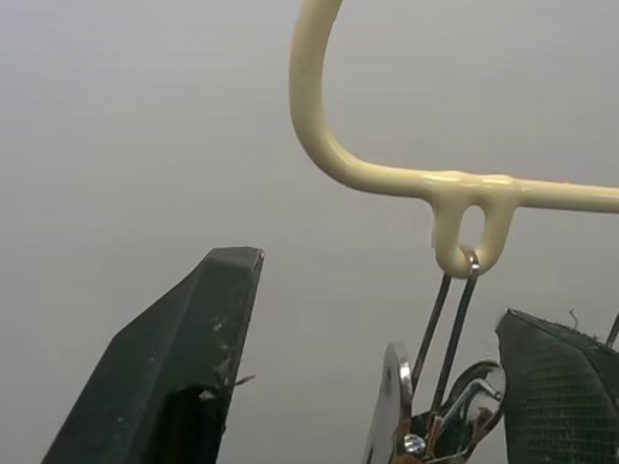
the camera and the point at [455, 51] less than 92 cm apart? Reply YES or NO. YES
Tell me which of the point at [200, 274] and the point at [609, 434] sits nearer to the lens. the point at [609, 434]
I want the one farther from the camera, the point at [449, 122] or the point at [166, 315]. the point at [449, 122]
Can you measure the point at [213, 376] to the point at [609, 434], in centimeters? 4.9 cm
